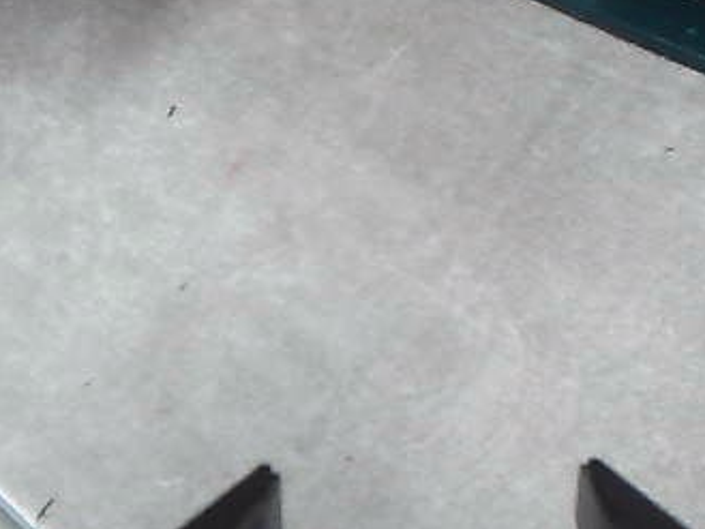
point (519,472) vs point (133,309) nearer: point (519,472)
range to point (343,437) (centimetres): 31.4
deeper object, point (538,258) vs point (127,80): point (127,80)
